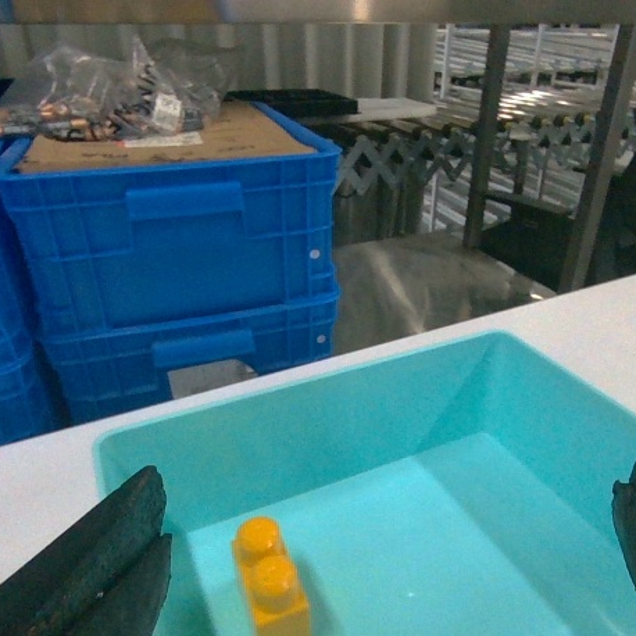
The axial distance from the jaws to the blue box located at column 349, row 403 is 263mm.
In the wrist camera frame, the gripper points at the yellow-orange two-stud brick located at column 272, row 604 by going down.
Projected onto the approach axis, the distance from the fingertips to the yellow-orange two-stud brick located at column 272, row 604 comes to 113mm.
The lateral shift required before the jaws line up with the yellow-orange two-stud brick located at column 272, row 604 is 48mm left.
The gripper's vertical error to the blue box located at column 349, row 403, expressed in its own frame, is 180mm down.
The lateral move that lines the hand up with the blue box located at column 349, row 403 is 6mm left.
